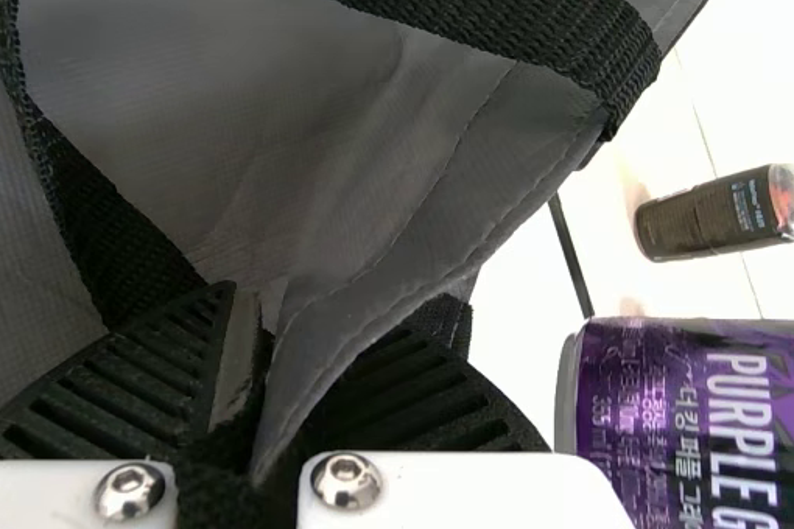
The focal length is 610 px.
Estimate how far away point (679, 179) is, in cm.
62.8
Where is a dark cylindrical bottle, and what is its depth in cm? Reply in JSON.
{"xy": [712, 213], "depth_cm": 50.5}
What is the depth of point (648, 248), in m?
0.561
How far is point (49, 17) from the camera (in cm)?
19.7
